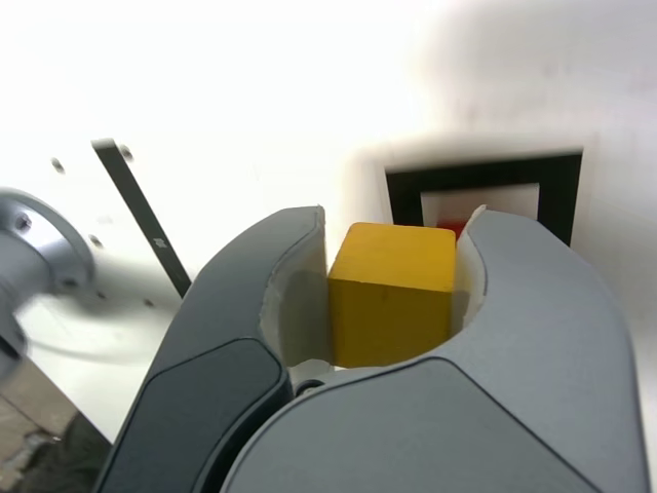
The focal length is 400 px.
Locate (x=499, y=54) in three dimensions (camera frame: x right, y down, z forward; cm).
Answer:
(7.8, -8.6, 17.7)

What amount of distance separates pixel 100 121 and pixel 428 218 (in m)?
0.214

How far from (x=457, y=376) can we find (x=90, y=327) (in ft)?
1.436

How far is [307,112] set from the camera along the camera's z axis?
0.216 metres

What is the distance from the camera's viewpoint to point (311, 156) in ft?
0.758

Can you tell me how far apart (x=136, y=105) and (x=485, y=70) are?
19.6 cm

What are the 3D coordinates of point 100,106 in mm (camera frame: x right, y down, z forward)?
(-140, -87, 246)

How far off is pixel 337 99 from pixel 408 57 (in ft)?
0.132

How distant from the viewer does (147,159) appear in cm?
26.2

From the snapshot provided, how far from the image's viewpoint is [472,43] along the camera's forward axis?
17.8 centimetres

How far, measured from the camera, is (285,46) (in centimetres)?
19.8

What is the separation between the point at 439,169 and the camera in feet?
0.711

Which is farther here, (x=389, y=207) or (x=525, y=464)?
(x=389, y=207)

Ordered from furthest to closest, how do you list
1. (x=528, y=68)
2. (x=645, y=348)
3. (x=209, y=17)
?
(x=645, y=348) > (x=209, y=17) > (x=528, y=68)

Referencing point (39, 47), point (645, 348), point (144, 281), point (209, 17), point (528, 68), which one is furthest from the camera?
point (144, 281)

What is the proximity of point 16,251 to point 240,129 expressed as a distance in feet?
0.694

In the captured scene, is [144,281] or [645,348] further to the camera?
[144,281]

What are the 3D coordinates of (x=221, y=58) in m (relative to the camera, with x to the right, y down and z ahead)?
(-0.055, -0.099, 0.209)

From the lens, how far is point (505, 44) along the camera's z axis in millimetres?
175

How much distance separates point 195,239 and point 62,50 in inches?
5.45

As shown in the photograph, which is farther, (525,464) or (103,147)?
(103,147)

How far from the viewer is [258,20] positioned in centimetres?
19.4

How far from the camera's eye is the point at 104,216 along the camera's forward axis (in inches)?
11.96
